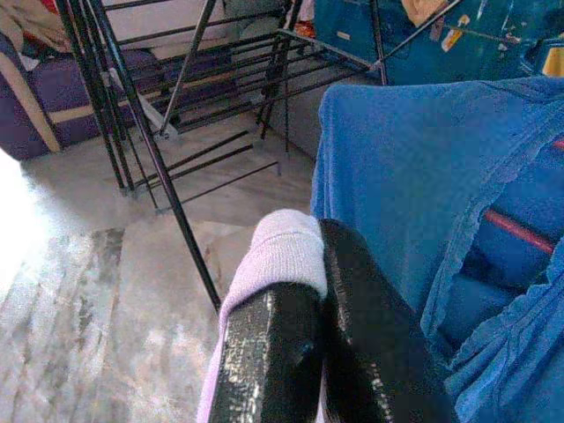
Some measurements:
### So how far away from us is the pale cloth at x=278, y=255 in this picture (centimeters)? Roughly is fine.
7 cm

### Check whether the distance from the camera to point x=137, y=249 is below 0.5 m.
no

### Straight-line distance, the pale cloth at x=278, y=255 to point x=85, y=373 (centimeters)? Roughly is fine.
92 cm

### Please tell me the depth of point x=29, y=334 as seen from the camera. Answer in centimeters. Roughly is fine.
86 cm

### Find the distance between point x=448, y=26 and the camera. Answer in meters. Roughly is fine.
0.71 m

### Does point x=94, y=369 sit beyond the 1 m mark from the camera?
no

